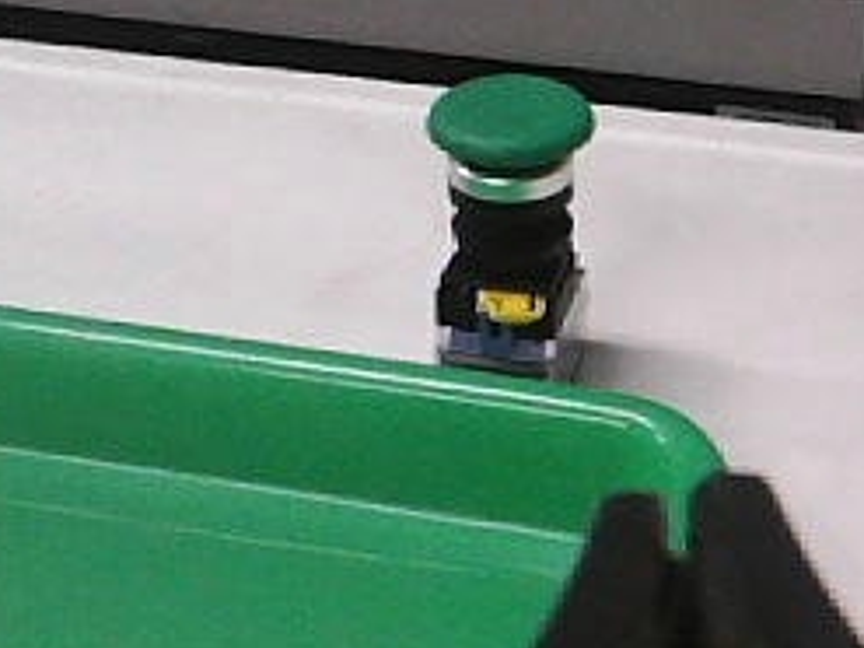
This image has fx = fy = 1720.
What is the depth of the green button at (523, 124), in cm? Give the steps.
Real size ≈ 3.7 cm
Edges: (428, 124), (592, 124)
Size in pixels = 592 - 428 = 164 px
Depth = focal length * real size / size in pixels = 1720 * 3.7 / 164 = 38.8 cm
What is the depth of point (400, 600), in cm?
36.1
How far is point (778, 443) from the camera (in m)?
0.413
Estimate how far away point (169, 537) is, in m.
0.376
